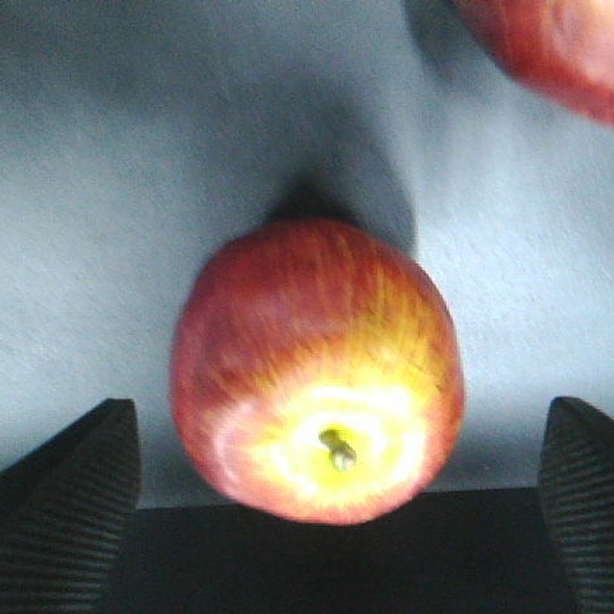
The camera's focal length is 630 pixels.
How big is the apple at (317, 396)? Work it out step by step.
Physical size ≈ 7.3 cm
Edge pixels: (317, 220), (317, 522)
Size in the image = 522 − 220 = 302 px
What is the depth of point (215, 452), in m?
0.141
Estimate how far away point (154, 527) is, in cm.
24.3
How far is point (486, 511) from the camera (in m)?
0.238
